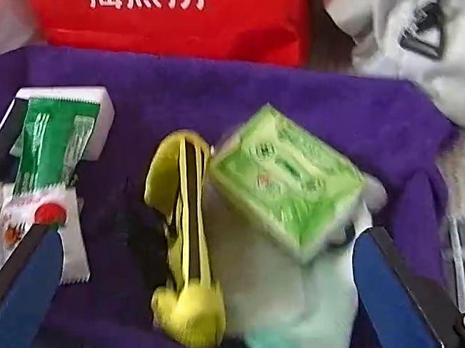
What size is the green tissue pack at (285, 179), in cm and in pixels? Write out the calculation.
Real span ≈ 7.7 cm
Edge pixels: (232, 135), (344, 228)
Span in pixels = sqrt((344 - 232)^2 + (228 - 135)^2) = 146 px
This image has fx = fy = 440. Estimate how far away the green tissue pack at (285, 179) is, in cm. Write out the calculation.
Depth = focal length * real span / span in pixels = 440 * 7.7 / 146 = 23.2 cm
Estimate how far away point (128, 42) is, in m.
0.349
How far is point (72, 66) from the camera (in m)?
0.358
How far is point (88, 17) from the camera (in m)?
0.343
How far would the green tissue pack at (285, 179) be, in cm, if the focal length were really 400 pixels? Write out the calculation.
Depth = focal length * real span / span in pixels = 400 * 7.7 / 146 = 21.1 cm
